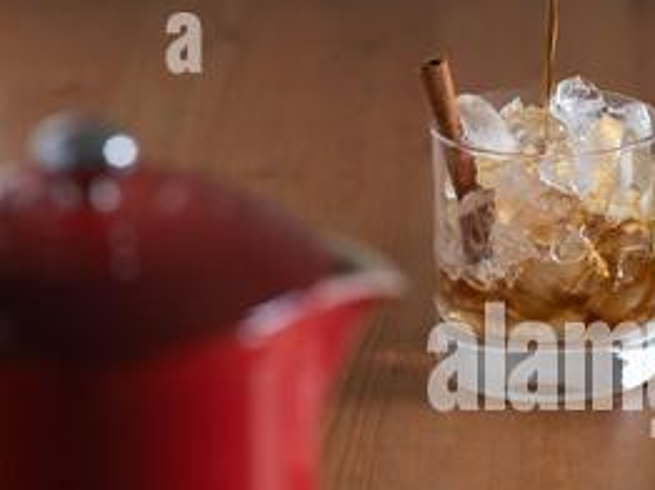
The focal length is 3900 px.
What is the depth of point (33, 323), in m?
1.02
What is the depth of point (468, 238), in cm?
139.6
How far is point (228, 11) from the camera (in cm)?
184.4
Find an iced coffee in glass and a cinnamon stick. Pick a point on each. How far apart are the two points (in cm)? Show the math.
Iced coffee in glass: pixel (553, 221), depth ≈ 138.7 cm
Cinnamon stick: pixel (458, 156), depth ≈ 138.8 cm
Difference across the image ≈ 4.1 cm
Depth difference = 138.8 - 138.7 = 0.1 cm
Distance = √(difference across the image² + depth difference²) = √(4.1² + 0.1²) = 4.1 cm
